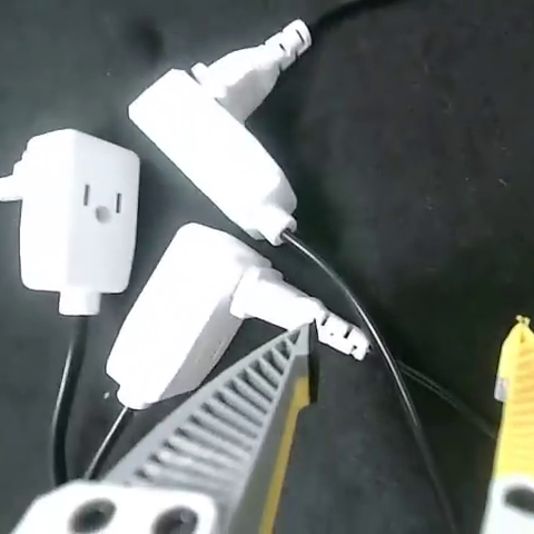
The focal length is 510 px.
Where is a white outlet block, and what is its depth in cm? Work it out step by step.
Position in the image: (79, 205)
Edge pixels: (60, 312), (70, 129)
Size in pixels = √((70 - 60)² + (312 - 129)²) = 183 px
Physical size ≈ 5.6 cm
Distance from the camera = focal length × physical size / size in pixels = 510 × 5.6 / 183 = 15.6 cm
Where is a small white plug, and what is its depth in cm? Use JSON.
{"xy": [335, 329], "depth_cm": 13.6}
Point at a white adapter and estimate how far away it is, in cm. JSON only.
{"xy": [179, 317], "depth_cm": 13.5}
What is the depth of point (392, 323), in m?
0.144
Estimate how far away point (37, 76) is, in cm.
19.8
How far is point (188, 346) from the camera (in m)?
0.136
